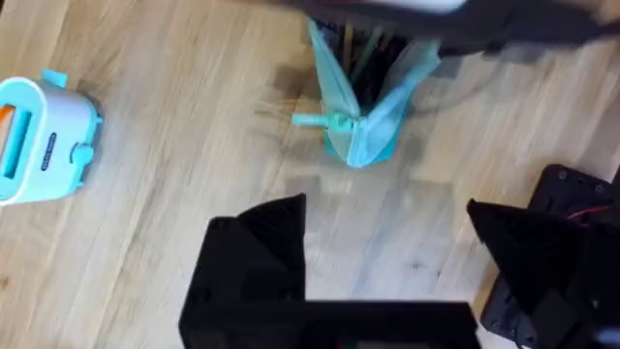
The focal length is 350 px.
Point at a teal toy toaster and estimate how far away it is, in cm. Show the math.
Position in the image: (39, 136)
Edge pixels: (51, 70), (51, 199)
Apparent span = 199 − 70 = 129 px
Actual span ≈ 15.2 cm
Distance = focal length × actual span ÷ apparent span = 350 × 15.2 ÷ 129 = 41.2 cm
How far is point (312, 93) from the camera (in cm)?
41.8
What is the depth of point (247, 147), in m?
0.43
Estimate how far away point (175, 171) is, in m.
0.44
